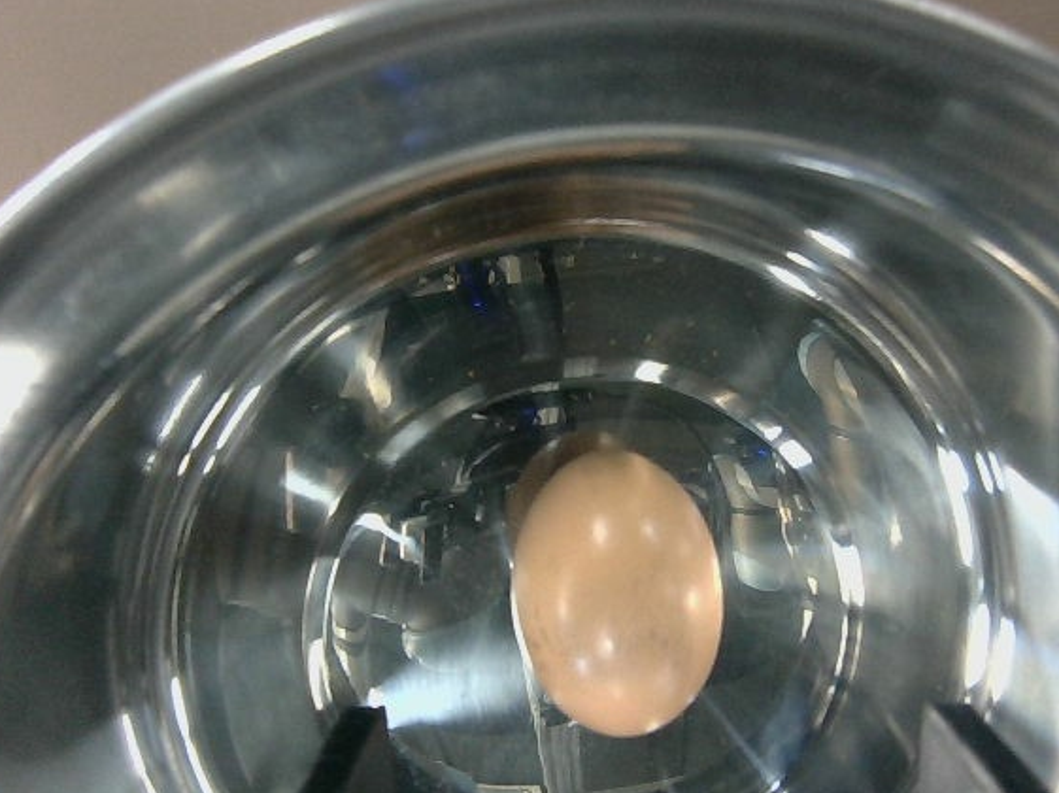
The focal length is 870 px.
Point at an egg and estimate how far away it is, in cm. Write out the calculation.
Position in the image: (618, 595)
Opposite edges: (617, 448), (617, 735)
Apparent size = 735 - 448 = 287 px
True size ≈ 5.6 cm
Depth = focal length × true size / apparent size = 870 × 5.6 / 287 = 17.0 cm
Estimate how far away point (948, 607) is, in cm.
19.4
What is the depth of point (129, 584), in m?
0.149
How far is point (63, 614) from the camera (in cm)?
13.5
